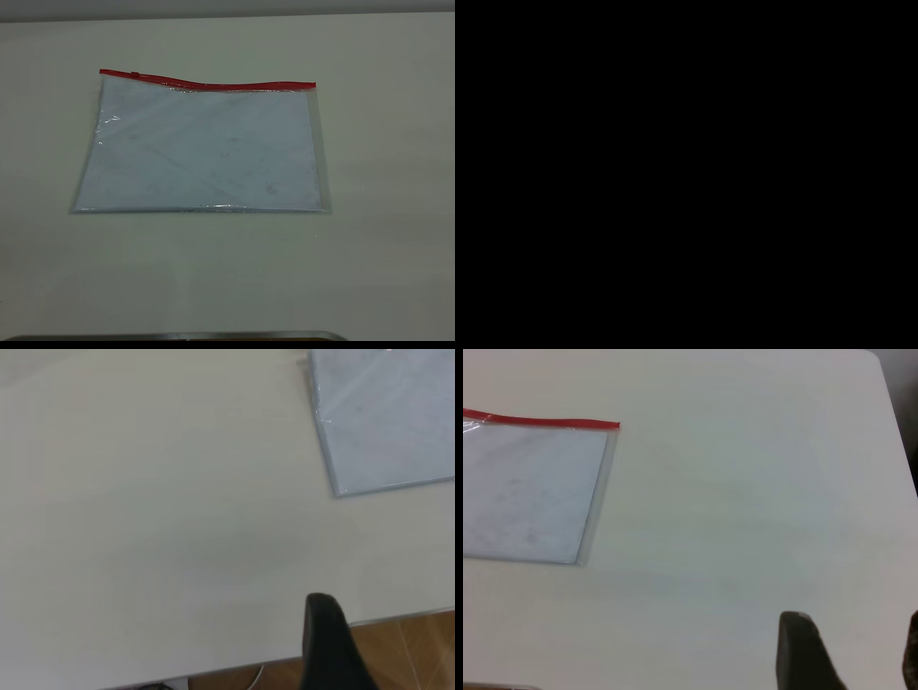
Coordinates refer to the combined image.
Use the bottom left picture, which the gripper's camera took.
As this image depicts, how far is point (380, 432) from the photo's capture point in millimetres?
555

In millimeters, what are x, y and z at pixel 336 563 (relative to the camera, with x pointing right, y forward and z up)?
(117, 491, -44)

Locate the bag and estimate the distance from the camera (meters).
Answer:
(387, 421), 0.561 meters

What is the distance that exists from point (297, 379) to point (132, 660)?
0.42 metres

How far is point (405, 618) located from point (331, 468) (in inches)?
7.72

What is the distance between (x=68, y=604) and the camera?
19.57 inches

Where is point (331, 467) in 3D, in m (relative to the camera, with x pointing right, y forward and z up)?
(0.124, 0.544, 0.072)

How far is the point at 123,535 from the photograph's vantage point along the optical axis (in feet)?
1.73

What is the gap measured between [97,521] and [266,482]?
216mm

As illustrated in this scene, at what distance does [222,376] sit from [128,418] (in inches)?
5.73

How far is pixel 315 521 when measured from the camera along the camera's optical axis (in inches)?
20.27

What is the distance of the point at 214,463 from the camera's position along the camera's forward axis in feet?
1.84

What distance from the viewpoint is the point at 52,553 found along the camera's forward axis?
0.53 m

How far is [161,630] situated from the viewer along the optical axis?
476 millimetres

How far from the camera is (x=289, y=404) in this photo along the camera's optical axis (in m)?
0.59
